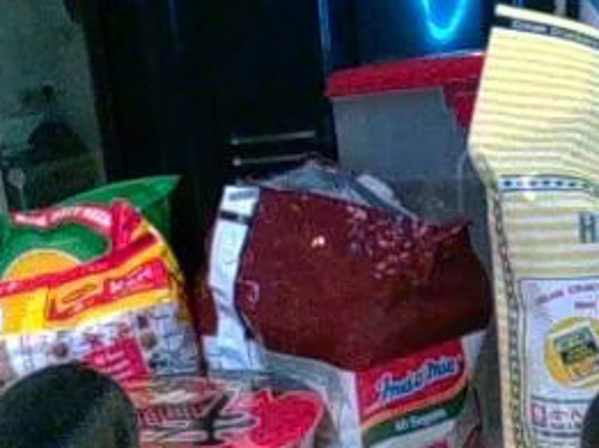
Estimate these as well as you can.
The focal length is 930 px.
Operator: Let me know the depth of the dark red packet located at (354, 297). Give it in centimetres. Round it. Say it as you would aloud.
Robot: Forty centimetres
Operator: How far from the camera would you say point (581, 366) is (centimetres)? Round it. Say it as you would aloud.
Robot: Thirty centimetres
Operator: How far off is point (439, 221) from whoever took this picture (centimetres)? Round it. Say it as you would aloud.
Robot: Forty-two centimetres
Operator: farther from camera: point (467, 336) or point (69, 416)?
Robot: Point (467, 336)
